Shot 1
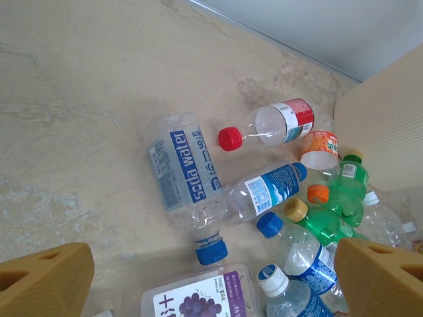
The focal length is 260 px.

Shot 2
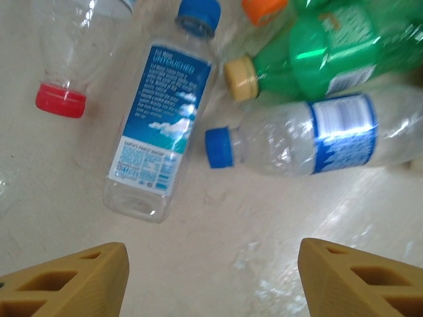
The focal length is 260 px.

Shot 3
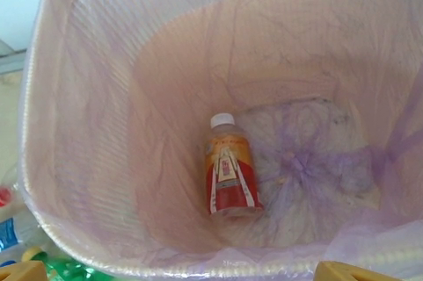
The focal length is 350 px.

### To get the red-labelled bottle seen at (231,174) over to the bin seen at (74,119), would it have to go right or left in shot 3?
left

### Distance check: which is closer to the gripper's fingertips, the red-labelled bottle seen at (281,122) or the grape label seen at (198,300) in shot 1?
the grape label

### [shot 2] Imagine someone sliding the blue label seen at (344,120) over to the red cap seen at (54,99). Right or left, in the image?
left

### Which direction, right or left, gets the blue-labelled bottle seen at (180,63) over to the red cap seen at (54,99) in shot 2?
left

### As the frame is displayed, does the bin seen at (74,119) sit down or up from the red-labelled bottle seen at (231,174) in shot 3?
up

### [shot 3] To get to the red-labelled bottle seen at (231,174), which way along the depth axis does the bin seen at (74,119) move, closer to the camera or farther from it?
farther

